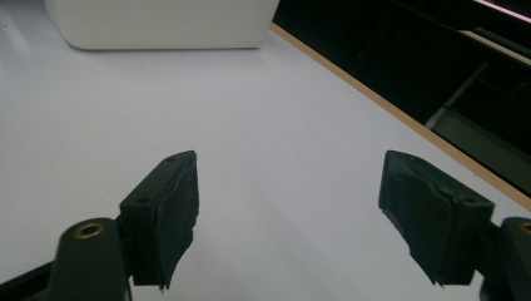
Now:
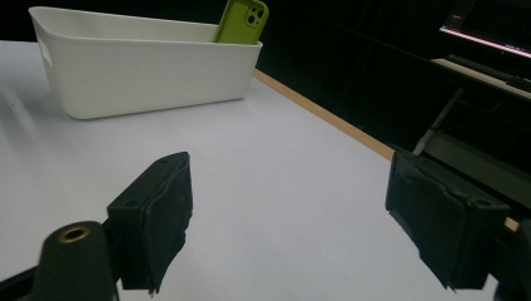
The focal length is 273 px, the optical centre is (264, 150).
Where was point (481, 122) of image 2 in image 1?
[497, 103]
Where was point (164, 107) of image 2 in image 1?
[174, 47]
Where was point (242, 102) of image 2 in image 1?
[258, 52]
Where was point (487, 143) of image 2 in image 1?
[500, 126]
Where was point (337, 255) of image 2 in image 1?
[357, 215]
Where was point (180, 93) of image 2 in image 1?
[193, 33]
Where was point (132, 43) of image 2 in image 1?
out of view
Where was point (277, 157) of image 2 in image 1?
[294, 111]
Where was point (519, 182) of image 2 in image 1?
[526, 167]
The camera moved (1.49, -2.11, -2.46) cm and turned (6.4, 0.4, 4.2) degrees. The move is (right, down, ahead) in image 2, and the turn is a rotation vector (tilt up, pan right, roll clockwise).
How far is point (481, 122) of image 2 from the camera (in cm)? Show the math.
In image 1: (497, 103)
Lens distortion: small
Corrected for the turn = (497, 103) rotated by (-6.4, -0.4, -4.2) degrees = (487, 118)
Disparity in x = 487 - 481 = 6 px, too small to triangulate
Estimated depth ≈ 152.3 cm
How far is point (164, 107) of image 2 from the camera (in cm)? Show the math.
In image 1: (174, 47)
Lens distortion: small
Corrected for the turn = (174, 47) rotated by (-6.4, -0.4, -4.2) degrees = (169, 87)
Disparity in y = 87 - 107 = -20 px
Pixels from centre = 87 - 150 = -63 px
Depth = (focal length × move down - pixels from centre × move ahead) / disparity = (273 × (-2.11) - (-63) × (-2.46)) / (-20) = (-576.03 - 154.98) / (-20) = -731.01 / (-20) = 36.6 cm
